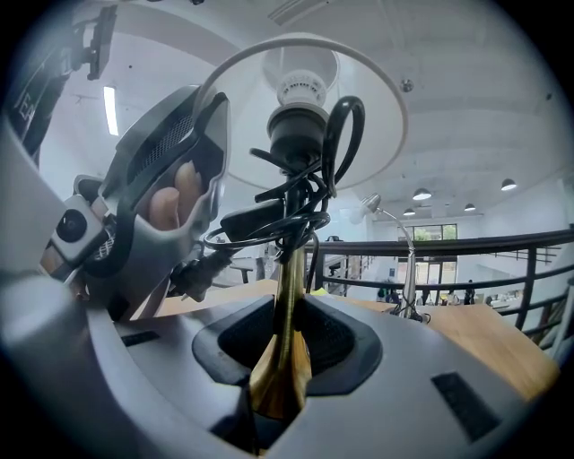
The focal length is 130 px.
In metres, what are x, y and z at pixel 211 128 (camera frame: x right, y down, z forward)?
(-0.040, -0.052, 0.055)

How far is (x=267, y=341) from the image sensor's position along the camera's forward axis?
8.6cm

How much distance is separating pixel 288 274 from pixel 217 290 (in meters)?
0.71

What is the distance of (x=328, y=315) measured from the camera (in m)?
0.07

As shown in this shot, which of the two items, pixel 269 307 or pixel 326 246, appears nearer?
pixel 269 307

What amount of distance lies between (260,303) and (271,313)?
0.01 m

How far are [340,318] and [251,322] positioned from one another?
5.1 cm

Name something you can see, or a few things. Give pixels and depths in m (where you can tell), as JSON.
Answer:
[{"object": "bundled black cord", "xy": [307, 220]}, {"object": "bulb socket", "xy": [297, 135], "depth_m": 0.103}]

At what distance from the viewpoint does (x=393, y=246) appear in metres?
0.60

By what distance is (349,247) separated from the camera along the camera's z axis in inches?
29.76

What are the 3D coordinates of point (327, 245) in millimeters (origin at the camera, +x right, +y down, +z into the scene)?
(257, 104, 854)

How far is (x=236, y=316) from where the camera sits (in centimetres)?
6.5

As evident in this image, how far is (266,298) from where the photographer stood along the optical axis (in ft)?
0.31

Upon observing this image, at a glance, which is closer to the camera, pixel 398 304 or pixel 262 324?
pixel 262 324

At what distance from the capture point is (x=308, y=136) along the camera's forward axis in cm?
10.4

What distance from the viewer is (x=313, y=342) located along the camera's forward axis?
0.255 ft

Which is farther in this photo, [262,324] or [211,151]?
[262,324]

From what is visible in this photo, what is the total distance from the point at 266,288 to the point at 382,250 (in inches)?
26.55
